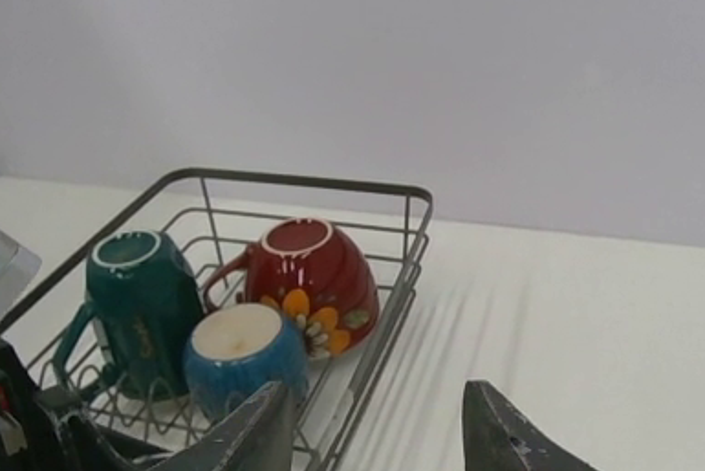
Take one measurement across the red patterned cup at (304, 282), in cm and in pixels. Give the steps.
Actual size: about 11.4 cm
Edges: (243, 253), (375, 315)
Apparent size = sqrt((375 - 243)^2 + (315 - 253)^2) = 146 px
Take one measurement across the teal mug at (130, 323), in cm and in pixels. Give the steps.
Actual size: about 12.1 cm
Edges: (117, 390), (149, 231)
Apparent size = sqrt((149 - 117)^2 + (390 - 231)^2) = 162 px
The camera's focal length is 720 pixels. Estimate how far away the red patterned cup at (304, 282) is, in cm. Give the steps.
Depth = focal length * actual size / apparent size = 720 * 11.4 / 146 = 56.2 cm
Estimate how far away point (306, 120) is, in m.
0.728
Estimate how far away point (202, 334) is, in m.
0.494
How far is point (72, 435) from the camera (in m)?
0.239
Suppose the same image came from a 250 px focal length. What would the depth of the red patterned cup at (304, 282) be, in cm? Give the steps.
Depth = focal length * actual size / apparent size = 250 * 11.4 / 146 = 19.5 cm
